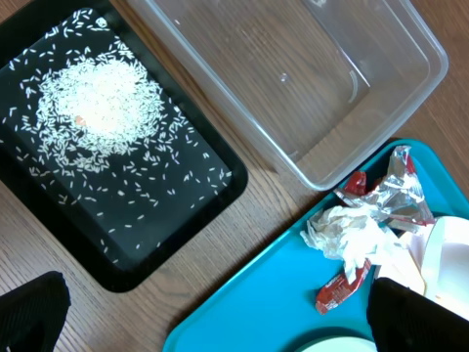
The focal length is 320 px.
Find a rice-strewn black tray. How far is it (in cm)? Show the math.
Location: (125, 203)
Edge pixels: (17, 195), (163, 68)
Apparent size = √((163 − 17)² + (195 − 68)²) = 194 px
Physical size ≈ 20.0 cm
Distance = focal length × physical size ÷ apparent size = 320 × 20.0 ÷ 194 = 33.0 cm
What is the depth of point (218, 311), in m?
0.365
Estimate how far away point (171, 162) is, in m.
0.354
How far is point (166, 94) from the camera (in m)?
0.351
